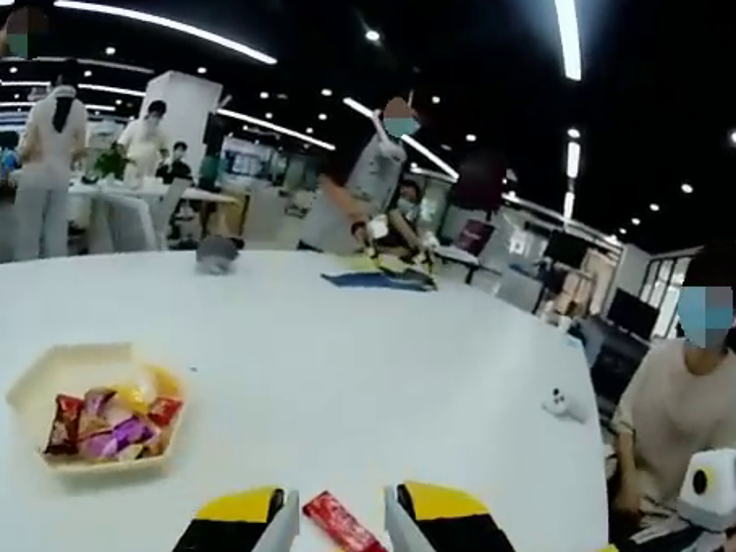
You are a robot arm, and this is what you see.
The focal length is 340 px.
What's the depth of the red snack bar at x=345, y=530 in this frame? Roughly is fine.

9 inches.

what depth is point x=435, y=437 at
Roughly is fine.

17 inches from the camera.

Is point x=486, y=342 nearer to the camera than point x=542, y=467, or the other way round?

It looks like point x=542, y=467 is nearer.

